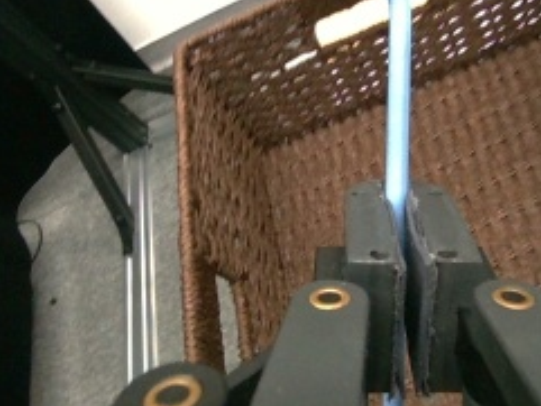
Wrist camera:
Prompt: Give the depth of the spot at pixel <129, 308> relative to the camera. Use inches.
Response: 46.3 in

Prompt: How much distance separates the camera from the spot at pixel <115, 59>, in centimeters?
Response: 126.3 cm

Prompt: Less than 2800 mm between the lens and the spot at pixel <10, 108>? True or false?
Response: True

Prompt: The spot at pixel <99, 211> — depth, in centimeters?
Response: 136.4 cm

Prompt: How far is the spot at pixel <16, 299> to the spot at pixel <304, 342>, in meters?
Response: 1.358 m

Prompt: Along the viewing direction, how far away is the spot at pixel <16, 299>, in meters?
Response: 1.264 m

